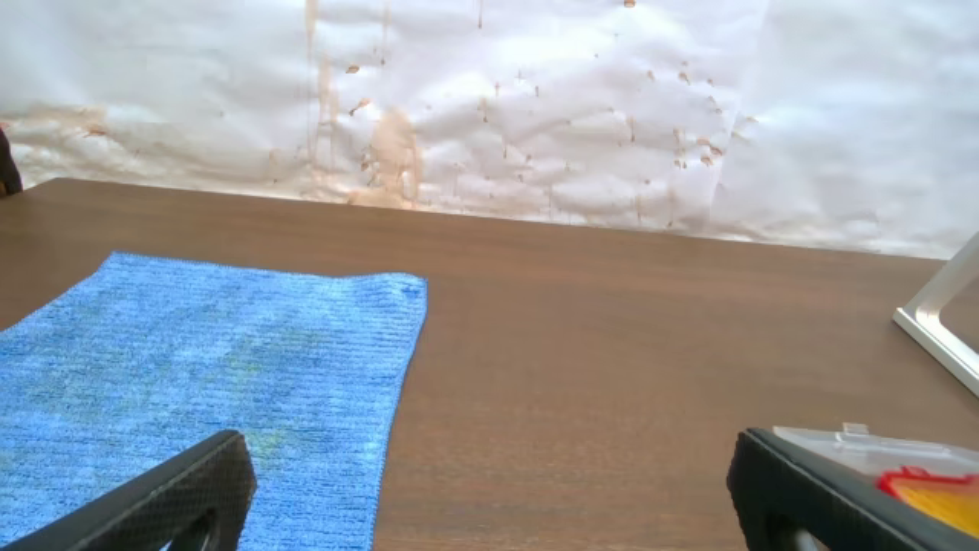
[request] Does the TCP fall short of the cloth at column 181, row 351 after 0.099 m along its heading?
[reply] yep
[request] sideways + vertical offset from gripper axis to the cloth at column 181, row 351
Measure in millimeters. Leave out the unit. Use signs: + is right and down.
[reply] -231, 134
